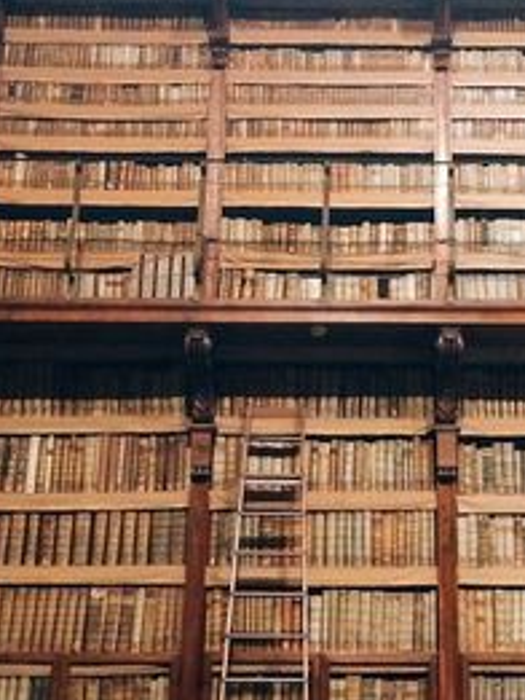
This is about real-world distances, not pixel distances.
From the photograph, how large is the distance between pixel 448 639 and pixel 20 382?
81.9 inches

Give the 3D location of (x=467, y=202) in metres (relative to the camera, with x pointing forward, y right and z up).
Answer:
(5.87, 0.89, 0.64)

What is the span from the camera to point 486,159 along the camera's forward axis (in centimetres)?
597

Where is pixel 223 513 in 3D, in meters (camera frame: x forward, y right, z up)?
(5.75, -0.15, -0.66)

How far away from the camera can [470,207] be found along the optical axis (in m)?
5.88

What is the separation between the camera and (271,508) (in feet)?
18.3

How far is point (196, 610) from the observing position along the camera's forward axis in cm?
559

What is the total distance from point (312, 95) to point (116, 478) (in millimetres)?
1876

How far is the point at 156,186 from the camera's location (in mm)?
6027

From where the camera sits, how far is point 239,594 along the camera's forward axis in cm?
550

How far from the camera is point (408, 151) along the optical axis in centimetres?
597

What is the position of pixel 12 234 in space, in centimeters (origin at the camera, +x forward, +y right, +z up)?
(603, -108, 50)

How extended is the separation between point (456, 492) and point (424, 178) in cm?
137

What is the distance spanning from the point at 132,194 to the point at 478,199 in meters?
1.51

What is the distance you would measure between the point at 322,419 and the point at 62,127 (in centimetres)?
174

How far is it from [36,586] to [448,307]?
78.6 inches

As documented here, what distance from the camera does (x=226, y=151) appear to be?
6.04 m

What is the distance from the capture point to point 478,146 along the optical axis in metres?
5.96
